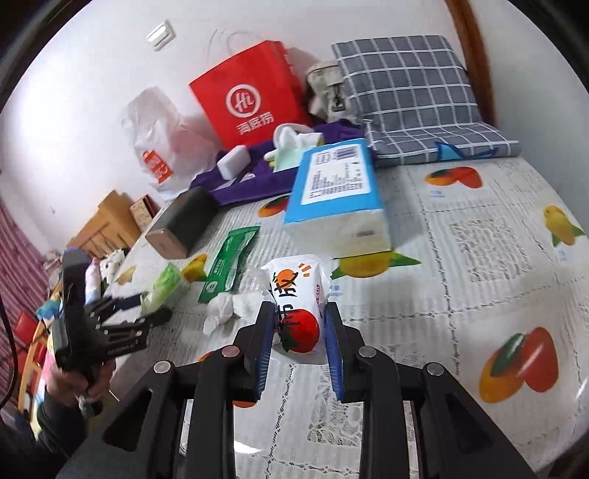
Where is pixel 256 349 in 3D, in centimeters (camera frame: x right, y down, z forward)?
(-1.6, 3.6, 7.7)

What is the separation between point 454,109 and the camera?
0.981ft

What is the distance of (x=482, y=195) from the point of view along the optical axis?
0.199 metres

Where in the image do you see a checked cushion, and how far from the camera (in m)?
[409,92], 0.314 m

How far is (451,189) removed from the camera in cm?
22.4

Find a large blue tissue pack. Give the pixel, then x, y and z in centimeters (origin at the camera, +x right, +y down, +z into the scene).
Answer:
(337, 195), at (3.4, -4.9, 19.5)

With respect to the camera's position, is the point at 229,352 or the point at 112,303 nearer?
the point at 229,352

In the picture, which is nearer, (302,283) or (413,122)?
(302,283)

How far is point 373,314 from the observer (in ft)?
0.549

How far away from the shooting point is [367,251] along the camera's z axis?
0.209 m

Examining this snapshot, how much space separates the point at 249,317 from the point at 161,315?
0.133m

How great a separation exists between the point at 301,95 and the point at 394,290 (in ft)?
1.619

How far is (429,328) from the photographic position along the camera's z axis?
140 millimetres

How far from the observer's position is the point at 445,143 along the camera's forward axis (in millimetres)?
255

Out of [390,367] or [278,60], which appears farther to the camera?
[278,60]

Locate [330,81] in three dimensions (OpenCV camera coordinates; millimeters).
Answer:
(67, -363, 386)

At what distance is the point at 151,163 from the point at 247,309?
1.763ft

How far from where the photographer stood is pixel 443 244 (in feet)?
0.600

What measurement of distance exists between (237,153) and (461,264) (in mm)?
486
